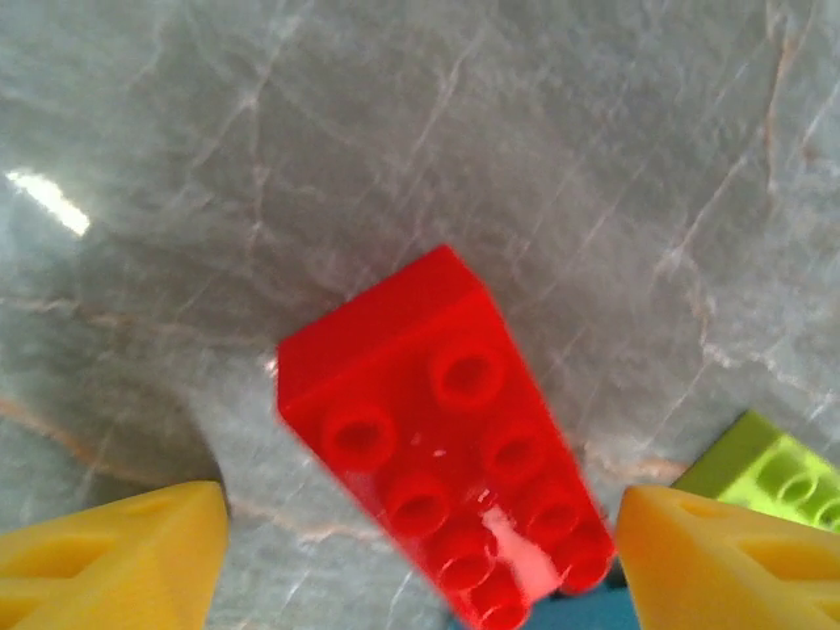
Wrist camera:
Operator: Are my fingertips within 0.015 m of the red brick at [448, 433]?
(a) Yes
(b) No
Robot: (b) No
